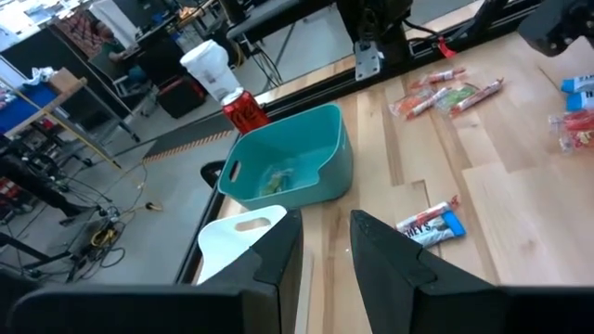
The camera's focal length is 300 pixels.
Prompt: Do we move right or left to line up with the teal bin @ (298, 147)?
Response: Left

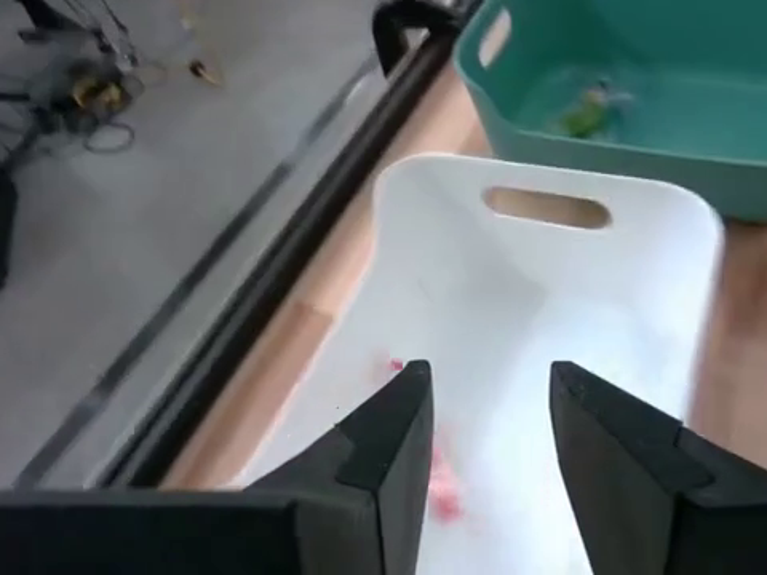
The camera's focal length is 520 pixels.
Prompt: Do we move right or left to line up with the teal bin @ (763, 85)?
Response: Right

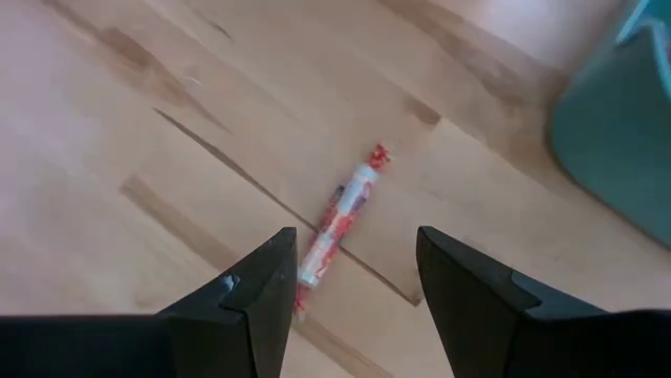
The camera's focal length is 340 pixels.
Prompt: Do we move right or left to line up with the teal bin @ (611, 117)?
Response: Right

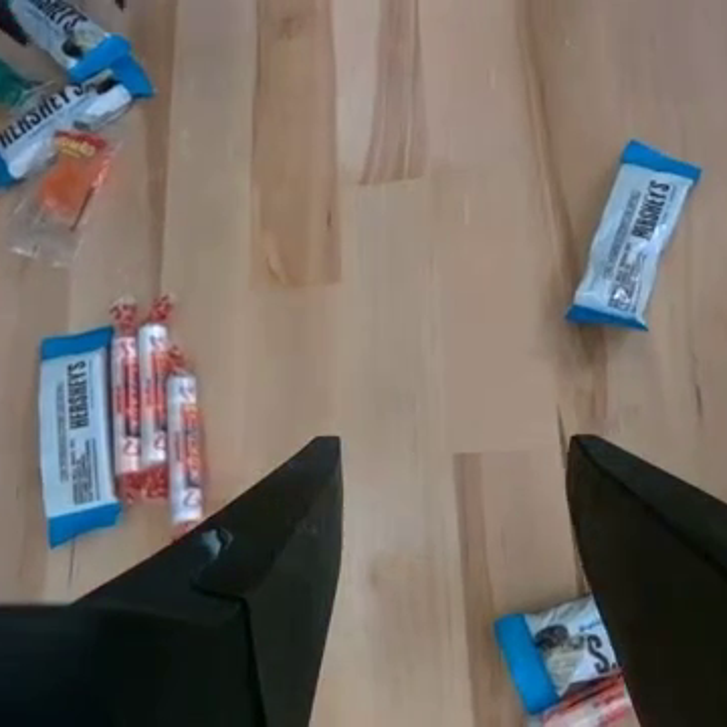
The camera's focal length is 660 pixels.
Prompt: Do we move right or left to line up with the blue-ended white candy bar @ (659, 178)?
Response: Right

